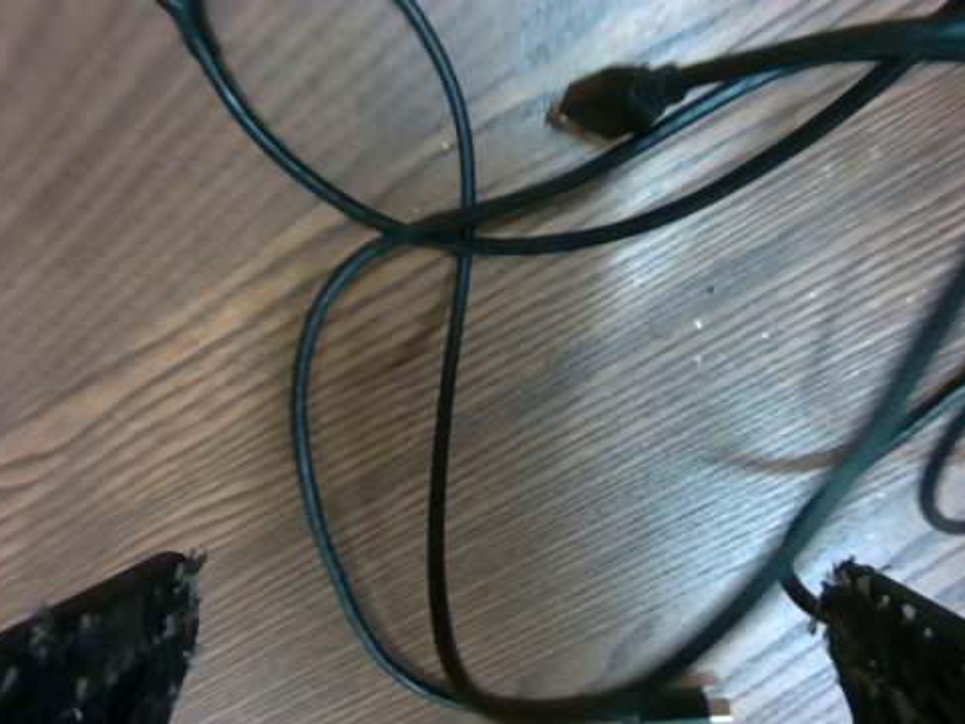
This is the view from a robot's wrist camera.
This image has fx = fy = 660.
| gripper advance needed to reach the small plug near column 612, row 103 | 0.12 meters |
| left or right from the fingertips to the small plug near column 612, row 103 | Right |
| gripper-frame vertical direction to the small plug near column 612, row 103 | Up |
